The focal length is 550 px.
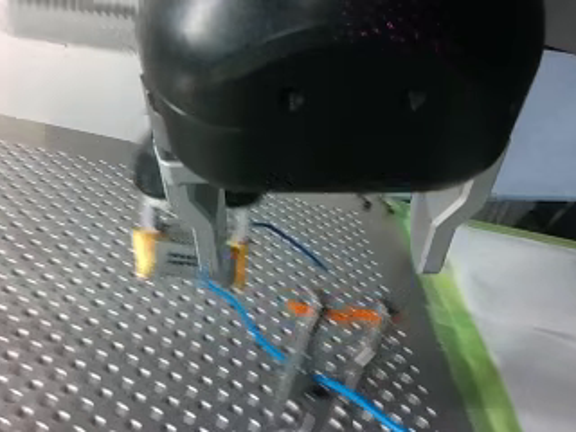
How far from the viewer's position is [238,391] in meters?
0.356

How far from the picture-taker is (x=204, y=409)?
341 millimetres

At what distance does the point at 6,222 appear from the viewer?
1.459 ft

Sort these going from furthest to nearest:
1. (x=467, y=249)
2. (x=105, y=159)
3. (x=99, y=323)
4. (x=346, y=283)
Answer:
(x=467, y=249) > (x=105, y=159) > (x=346, y=283) > (x=99, y=323)

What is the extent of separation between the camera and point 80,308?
1.263 ft

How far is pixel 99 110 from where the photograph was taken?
42.27 inches

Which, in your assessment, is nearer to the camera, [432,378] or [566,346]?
[432,378]

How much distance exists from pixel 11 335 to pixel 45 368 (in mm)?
36

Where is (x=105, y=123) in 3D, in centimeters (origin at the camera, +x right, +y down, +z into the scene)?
(-36.2, -18.4, 108.8)

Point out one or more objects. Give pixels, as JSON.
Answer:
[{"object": "blue cable", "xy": [252, 328]}, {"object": "clip post", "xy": [333, 317]}]

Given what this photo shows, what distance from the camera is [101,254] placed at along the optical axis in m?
0.442

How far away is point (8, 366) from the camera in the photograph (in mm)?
326

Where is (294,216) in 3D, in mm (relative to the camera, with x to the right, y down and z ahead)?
(7, 1, 583)

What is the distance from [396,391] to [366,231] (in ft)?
0.762

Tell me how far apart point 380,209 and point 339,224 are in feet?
0.278

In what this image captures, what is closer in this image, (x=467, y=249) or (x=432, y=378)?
(x=432, y=378)

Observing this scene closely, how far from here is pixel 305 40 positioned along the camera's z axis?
7.2 centimetres

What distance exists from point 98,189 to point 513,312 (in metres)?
0.423
